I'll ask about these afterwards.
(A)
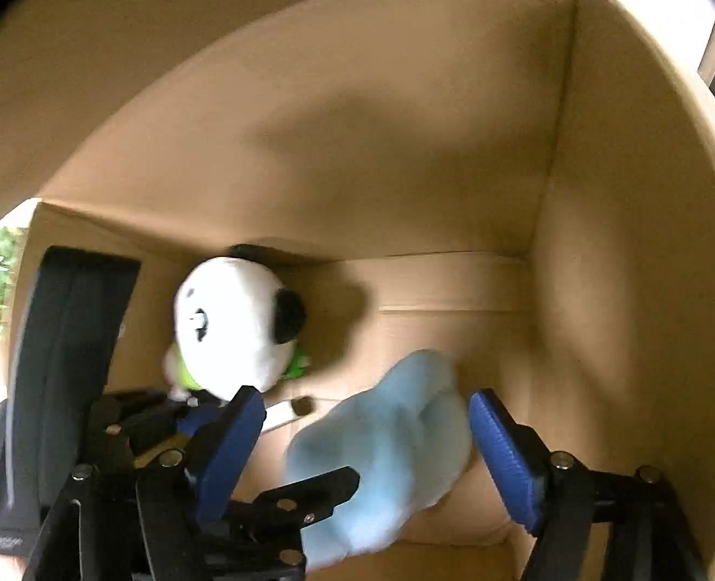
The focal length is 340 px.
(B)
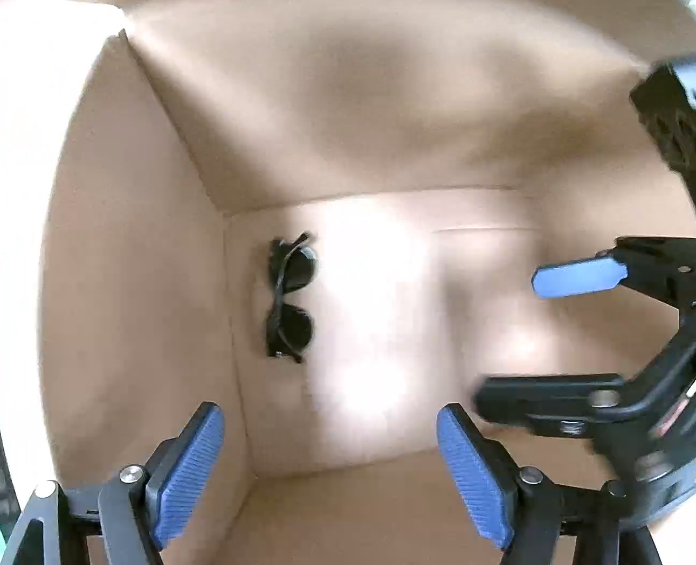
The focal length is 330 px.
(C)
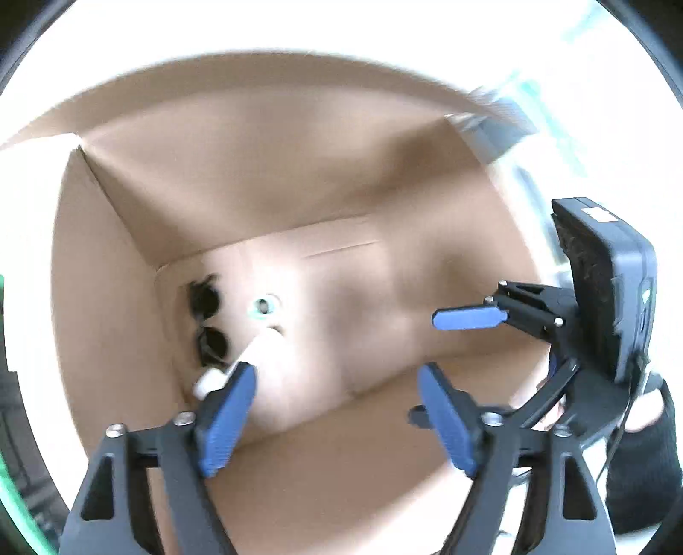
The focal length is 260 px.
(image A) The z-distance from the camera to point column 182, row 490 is 7.0 cm.
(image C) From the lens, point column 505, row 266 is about 33.2 cm away.
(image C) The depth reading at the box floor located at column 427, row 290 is 48.6 cm.
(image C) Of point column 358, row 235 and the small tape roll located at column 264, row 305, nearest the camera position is the small tape roll located at column 264, row 305.
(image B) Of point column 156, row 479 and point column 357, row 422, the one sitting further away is point column 357, row 422.
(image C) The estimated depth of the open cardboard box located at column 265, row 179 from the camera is 33.9 cm.
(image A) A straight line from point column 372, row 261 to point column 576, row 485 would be 36.8 cm long.
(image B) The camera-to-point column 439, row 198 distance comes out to 38.3 cm.
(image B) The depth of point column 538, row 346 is 36.2 cm.
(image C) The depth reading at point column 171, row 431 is 7.7 cm.
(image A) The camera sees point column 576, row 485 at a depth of 6.4 cm.
